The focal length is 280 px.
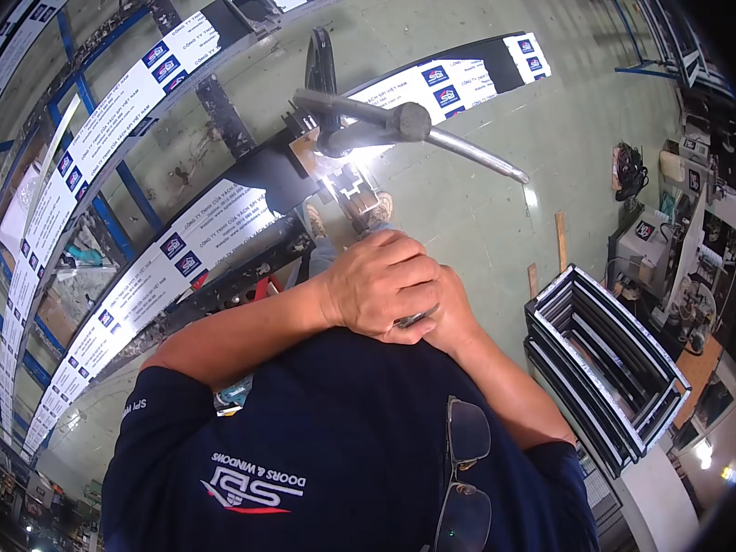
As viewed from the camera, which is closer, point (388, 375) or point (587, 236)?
point (388, 375)

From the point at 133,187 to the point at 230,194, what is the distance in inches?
36.19

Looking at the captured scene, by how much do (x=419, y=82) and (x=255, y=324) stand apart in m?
0.42

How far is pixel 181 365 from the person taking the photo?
252mm

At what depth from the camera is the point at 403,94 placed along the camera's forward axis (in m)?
0.36

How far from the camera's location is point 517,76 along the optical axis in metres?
0.38

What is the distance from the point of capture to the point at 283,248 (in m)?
0.48

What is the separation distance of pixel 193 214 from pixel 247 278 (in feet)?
0.54

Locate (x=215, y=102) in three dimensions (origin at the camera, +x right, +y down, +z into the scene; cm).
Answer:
(-23.4, -28.1, 34.0)

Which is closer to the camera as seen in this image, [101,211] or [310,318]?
[310,318]

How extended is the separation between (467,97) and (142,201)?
47.09 inches

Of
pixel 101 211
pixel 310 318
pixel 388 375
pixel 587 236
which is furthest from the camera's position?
pixel 587 236

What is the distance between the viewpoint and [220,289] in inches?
18.98

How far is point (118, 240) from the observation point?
1.289 feet

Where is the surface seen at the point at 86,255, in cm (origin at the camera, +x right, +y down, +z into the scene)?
(-69.8, -5.8, 44.1)

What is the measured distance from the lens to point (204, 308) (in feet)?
1.60

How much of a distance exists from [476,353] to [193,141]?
1316 mm

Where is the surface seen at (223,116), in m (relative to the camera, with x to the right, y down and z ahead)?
(-0.223, -0.258, 0.353)

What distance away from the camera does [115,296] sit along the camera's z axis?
1.223 feet

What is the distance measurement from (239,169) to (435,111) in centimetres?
31.8

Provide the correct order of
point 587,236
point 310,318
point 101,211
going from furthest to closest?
point 587,236 > point 101,211 > point 310,318

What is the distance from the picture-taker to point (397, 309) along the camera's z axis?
266 mm
